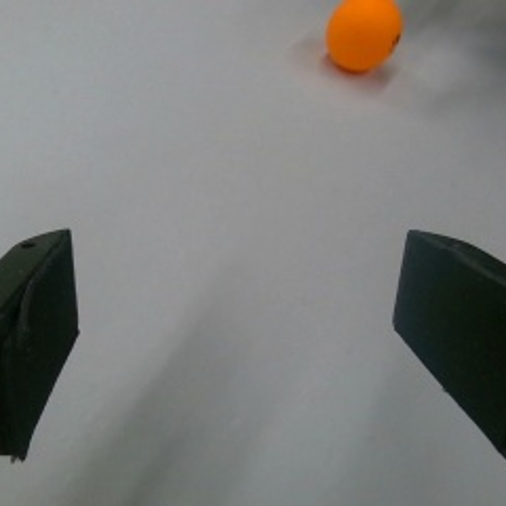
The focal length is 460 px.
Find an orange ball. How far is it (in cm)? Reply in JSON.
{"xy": [365, 26], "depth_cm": 24.0}
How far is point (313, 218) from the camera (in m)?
0.199
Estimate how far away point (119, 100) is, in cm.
23.5
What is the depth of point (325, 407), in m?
0.151
